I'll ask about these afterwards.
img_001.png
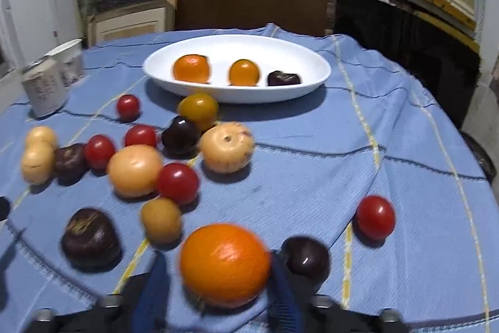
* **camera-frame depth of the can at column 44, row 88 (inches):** 10
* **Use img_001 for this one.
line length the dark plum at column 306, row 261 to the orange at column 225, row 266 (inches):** 2
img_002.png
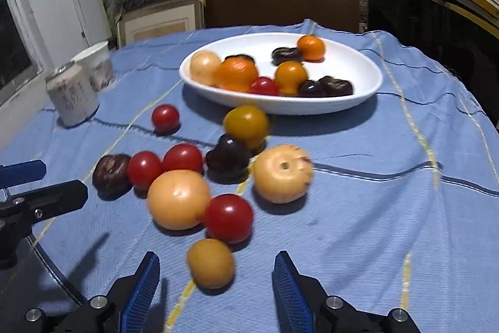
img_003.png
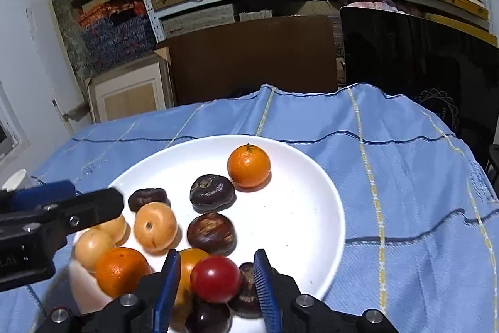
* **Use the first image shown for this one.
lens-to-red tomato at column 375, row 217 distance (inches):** 5
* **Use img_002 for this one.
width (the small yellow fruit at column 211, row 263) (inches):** 1
